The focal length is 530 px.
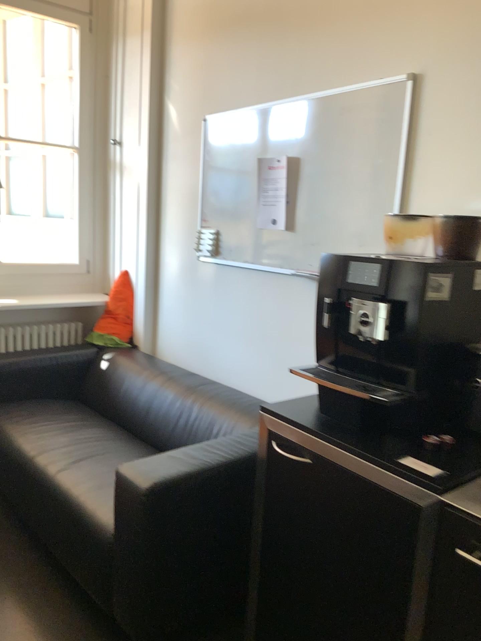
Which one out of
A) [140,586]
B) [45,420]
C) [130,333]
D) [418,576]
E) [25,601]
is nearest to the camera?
[418,576]

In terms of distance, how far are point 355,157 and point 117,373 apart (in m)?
1.68

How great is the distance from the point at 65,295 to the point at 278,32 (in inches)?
81.1

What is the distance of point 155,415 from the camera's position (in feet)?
8.30

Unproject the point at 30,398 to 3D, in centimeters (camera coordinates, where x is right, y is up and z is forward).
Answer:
(-116, -44, 293)

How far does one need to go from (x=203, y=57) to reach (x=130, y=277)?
1.32 m

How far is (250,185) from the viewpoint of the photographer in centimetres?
239

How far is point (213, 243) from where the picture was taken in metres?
2.65

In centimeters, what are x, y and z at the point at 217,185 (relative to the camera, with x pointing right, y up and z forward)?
(-11, 65, 258)

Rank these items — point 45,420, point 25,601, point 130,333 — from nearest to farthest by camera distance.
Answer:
point 25,601 → point 45,420 → point 130,333

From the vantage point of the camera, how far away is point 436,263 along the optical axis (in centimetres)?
134

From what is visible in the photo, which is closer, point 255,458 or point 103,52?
point 255,458

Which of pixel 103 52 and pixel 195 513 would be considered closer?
pixel 195 513

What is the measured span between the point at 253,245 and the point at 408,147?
841 millimetres

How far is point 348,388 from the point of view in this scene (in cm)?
139

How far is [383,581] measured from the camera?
1.23 meters

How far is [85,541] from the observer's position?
6.09 ft

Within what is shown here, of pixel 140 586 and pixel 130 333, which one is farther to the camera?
pixel 130 333

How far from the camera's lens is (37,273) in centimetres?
337

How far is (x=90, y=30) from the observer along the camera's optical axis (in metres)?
3.36

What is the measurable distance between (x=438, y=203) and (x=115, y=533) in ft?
4.79

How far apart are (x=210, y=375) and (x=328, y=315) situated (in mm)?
1370

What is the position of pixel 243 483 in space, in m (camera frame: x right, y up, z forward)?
(0.00, -0.55, 1.79)
